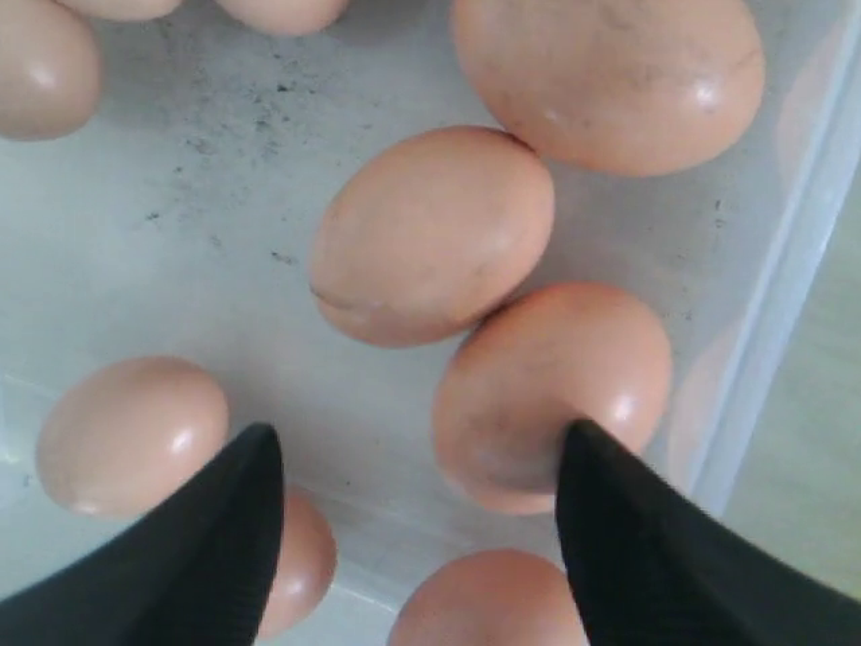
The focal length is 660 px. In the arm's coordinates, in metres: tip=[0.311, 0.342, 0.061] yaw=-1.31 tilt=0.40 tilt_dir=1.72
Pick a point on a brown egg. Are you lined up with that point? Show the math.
Brown egg: pixel (579, 350)
Spot straight below the gripper: (450, 436)
Error right in the picture ~ 0.022 m
Error up in the picture ~ 0.020 m
Picture right, in the arm's axes = (cos(yaw), sin(yaw)) = (cos(-1.31), sin(-1.31)) = (0.258, -0.966)
Picture up, in the arm's axes = (-sin(yaw), cos(yaw)) = (0.966, 0.258)
Move = error right * picture right + error up * picture up = 0.022 * (0.258, -0.966) + 0.020 * (0.966, 0.258) = (0.025, -0.016) m
Target = tip + move = (0.311, 0.342) + (0.025, -0.016) = (0.336, 0.326) m
Length of the move = sqrt(0.025**2 + (-0.016)**2) = 0.030 m
Lined up (within 0.02 m)? 0.030 >= 0.02, so no
